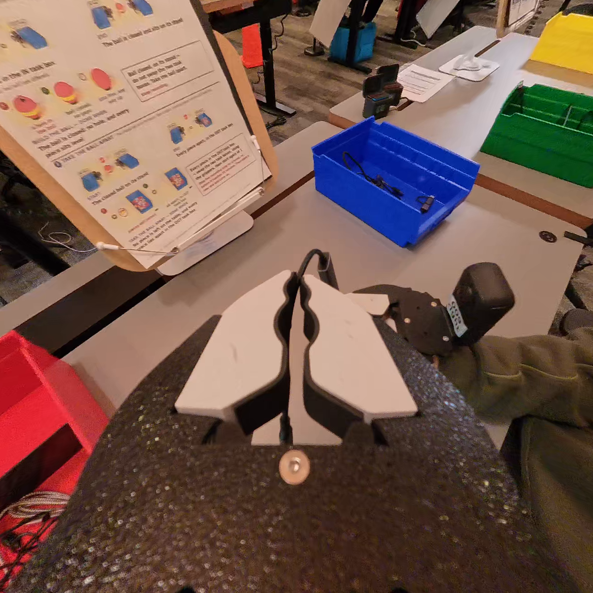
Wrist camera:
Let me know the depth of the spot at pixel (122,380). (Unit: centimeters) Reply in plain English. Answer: The spot at pixel (122,380) lies at roughly 38.9cm from the camera.
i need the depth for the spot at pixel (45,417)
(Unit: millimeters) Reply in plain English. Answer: From where the picture was taken, the spot at pixel (45,417) is about 359mm away.
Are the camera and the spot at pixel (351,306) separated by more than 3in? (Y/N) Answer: Y
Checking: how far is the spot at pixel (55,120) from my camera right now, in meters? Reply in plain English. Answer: The distance from the camera to the spot at pixel (55,120) is 0.281m.
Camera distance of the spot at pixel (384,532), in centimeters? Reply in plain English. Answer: The spot at pixel (384,532) sits 4.1cm from the camera.
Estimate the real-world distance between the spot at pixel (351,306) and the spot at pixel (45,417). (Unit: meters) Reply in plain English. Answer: Between the spot at pixel (351,306) and the spot at pixel (45,417), the distance is 0.494m.
